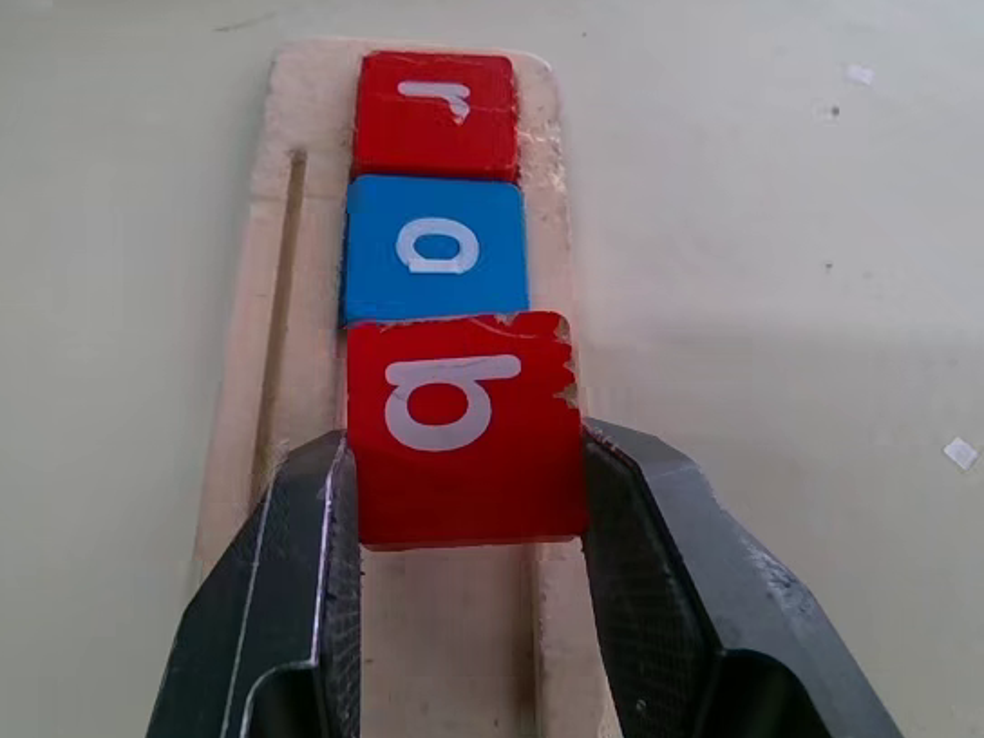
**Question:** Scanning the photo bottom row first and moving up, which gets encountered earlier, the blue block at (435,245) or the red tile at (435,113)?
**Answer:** The blue block.

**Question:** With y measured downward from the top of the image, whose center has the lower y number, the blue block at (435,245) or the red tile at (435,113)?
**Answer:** The red tile.

